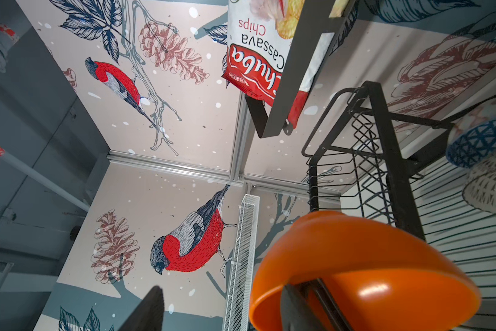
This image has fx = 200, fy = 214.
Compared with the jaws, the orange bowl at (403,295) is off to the right.
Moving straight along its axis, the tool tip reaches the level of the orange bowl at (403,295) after 2 centimeters.
